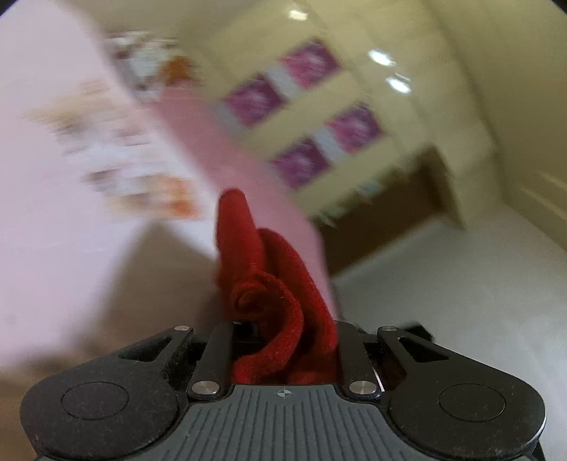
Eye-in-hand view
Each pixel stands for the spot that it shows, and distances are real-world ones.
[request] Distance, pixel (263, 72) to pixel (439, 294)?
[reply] 2.88 m
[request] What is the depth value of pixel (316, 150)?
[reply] 2.46 m
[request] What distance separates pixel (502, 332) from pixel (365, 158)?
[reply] 2.15 m
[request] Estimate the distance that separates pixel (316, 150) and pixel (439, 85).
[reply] 1.47 m
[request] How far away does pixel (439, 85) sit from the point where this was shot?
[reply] 2.05 m
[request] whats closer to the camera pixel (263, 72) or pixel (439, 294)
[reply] pixel (263, 72)
